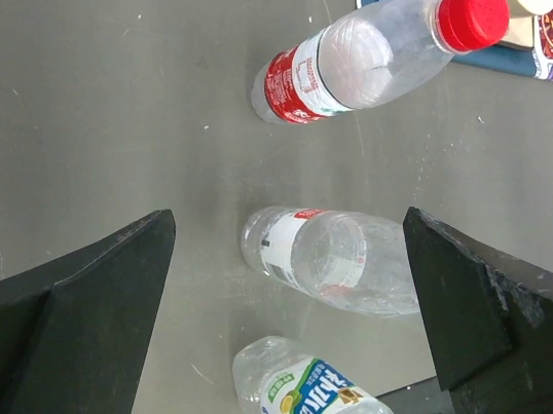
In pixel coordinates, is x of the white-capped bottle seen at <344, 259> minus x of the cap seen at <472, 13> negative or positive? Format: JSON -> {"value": "negative"}
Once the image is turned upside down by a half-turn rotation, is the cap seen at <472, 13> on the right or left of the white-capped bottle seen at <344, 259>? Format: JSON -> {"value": "left"}
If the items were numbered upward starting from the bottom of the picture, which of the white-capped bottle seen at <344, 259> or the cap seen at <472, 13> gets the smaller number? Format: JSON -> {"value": "the white-capped bottle"}
